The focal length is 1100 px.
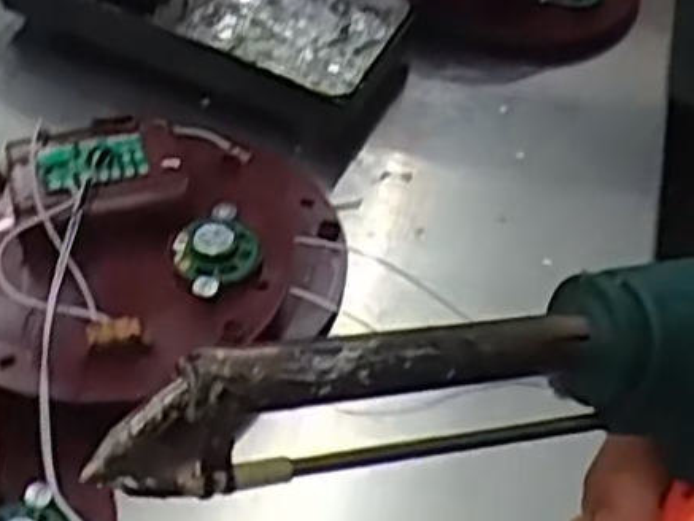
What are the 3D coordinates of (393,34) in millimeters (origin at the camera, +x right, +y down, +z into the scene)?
(18, -93, 463)

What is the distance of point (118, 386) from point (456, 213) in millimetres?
164

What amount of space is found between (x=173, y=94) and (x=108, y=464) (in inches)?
11.62

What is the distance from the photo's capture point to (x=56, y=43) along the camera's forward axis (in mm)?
471

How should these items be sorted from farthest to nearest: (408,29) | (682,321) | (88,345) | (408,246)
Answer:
(408,29), (408,246), (88,345), (682,321)

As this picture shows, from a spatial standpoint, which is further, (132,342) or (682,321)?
(132,342)

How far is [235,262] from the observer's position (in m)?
0.357

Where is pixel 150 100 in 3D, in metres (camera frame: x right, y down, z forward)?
(-0.084, -0.068, 0.471)

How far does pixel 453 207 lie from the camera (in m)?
0.436

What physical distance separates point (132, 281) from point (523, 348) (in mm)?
168

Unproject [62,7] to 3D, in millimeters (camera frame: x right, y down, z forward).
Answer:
(-119, -106, 461)

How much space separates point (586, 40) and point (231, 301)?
240 millimetres

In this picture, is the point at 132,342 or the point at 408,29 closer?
the point at 132,342

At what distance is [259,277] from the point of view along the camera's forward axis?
14.22 inches

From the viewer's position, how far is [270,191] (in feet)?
1.307

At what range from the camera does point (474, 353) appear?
0.212 meters

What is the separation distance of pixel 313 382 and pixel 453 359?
28 millimetres

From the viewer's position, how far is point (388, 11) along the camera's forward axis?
0.479m

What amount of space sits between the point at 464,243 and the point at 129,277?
5.33 inches

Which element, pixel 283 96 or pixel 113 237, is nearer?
pixel 113 237

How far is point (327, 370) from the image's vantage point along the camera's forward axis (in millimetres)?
199

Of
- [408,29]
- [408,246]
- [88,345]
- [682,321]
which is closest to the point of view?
[682,321]

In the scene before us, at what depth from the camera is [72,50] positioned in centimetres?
47.0
